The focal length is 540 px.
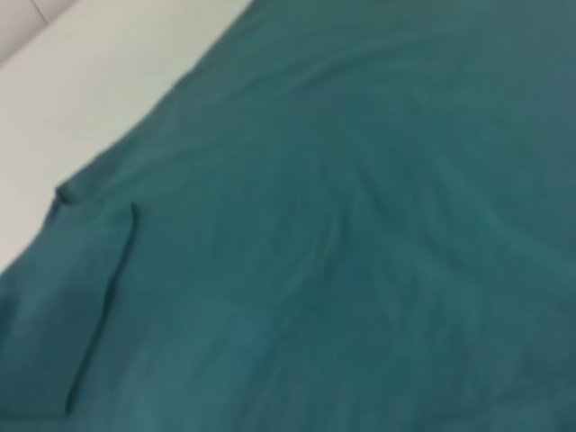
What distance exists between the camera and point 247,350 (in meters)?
0.345

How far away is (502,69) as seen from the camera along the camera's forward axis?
0.463 metres

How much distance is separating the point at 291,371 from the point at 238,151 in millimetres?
234

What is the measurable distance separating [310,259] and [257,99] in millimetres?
227

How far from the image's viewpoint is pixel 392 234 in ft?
1.230

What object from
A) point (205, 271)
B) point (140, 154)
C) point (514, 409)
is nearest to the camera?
point (514, 409)

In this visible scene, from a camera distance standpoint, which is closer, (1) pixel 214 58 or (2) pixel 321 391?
(2) pixel 321 391

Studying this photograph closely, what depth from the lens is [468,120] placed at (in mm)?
432

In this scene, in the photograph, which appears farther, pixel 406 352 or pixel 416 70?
pixel 416 70

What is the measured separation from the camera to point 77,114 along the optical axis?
0.655 metres

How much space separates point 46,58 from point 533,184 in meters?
0.720

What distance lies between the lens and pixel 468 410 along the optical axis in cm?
27.6

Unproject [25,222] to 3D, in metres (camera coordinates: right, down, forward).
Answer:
(-0.258, 0.005, 0.529)

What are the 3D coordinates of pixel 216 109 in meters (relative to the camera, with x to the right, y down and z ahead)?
(-0.080, -0.111, 0.560)

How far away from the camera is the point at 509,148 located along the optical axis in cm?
39.8

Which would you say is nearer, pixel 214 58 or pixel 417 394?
pixel 417 394

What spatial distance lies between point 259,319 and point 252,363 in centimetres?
3.2

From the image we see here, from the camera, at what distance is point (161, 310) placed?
15.45 inches

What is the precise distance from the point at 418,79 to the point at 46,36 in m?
0.654

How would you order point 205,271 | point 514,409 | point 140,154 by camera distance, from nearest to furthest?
point 514,409 < point 205,271 < point 140,154

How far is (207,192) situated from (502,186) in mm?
237

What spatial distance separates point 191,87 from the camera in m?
0.607

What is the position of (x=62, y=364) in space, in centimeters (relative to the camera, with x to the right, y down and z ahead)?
(-16.3, 10.3, 38.7)
